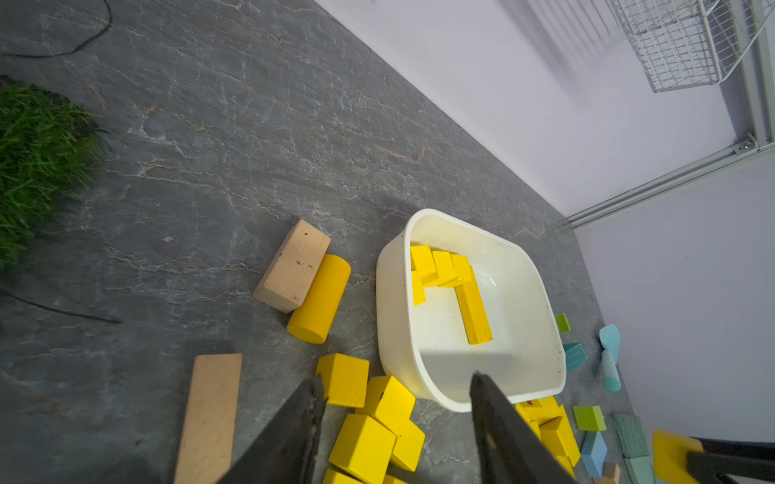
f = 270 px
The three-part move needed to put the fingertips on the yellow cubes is 0.7 inches left, 4.4 inches down and 1.6 inches forward.
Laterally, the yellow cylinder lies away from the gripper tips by 2.0 inches left.
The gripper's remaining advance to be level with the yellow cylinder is 4.0 inches.
